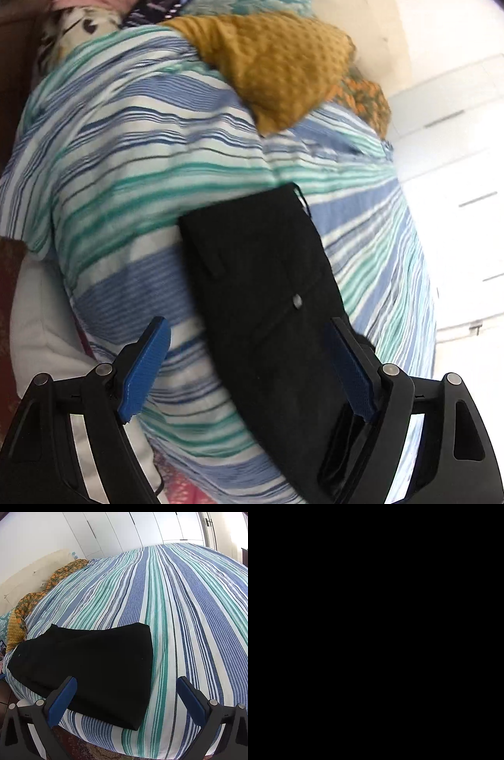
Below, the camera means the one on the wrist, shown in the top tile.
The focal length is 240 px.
greater camera distance (the spot at pixel (451, 237), the spot at pixel (219, 82)):
the spot at pixel (451, 237)
the mustard pillow at (280, 63) z-depth:
23.1 centimeters
depth diff the spot at pixel (257, 102) - the spot at pixel (157, 336):
18.0 centimeters
the spot at pixel (160, 119) observed depth:
17.2 centimeters
the spot at pixel (139, 143) distance from lens:
15.8 centimeters
range the mustard pillow at (280, 63) to the spot at pixel (160, 119):
17.6 centimeters
